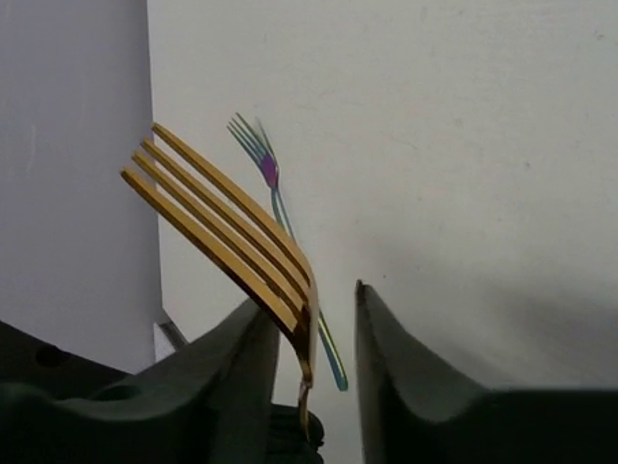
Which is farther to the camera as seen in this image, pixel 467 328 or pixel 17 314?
pixel 17 314

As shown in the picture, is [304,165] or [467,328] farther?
[304,165]

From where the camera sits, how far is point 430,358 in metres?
0.093

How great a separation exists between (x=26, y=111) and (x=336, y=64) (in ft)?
1.586

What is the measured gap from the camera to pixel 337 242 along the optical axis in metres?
0.331

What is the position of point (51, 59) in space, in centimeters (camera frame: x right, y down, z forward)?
(-30.1, -20.2, 64.1)

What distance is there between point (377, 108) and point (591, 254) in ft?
0.453

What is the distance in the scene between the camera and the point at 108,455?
49mm

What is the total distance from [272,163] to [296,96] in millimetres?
58

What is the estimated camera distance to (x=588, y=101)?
178mm

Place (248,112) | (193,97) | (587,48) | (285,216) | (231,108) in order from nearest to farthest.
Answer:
(587,48) < (285,216) < (248,112) < (231,108) < (193,97)

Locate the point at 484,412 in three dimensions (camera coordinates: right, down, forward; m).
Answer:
(0.013, 0.013, 0.038)

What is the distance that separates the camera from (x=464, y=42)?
0.223 meters

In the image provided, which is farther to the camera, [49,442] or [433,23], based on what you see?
[433,23]

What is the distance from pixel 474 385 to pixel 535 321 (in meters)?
0.144

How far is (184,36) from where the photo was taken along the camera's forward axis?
534 millimetres

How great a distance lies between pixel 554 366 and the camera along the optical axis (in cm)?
20.2

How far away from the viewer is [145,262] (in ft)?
2.494

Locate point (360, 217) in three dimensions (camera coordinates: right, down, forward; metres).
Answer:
(0.030, -0.008, 0.305)

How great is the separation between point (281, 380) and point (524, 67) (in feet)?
1.019

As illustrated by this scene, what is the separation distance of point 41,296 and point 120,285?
97 millimetres

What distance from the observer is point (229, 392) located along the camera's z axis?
8.9 cm

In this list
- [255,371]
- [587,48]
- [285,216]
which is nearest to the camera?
[255,371]
